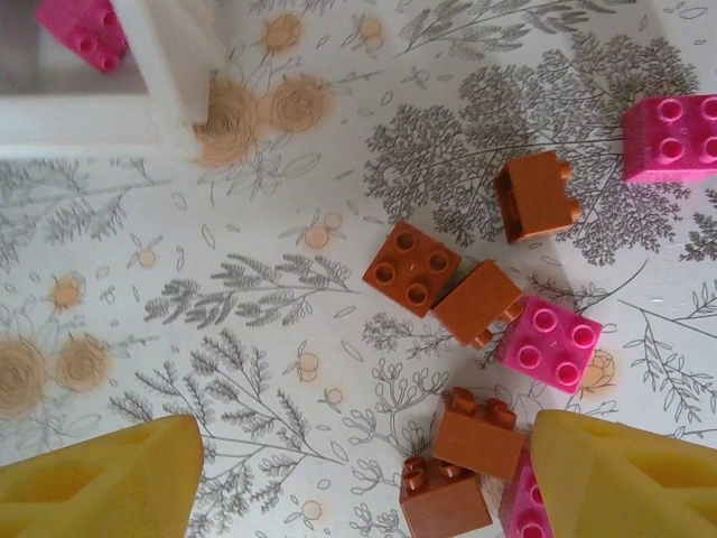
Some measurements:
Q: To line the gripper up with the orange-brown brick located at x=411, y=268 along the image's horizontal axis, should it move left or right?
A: right
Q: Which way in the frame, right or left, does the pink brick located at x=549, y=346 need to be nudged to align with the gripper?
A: left
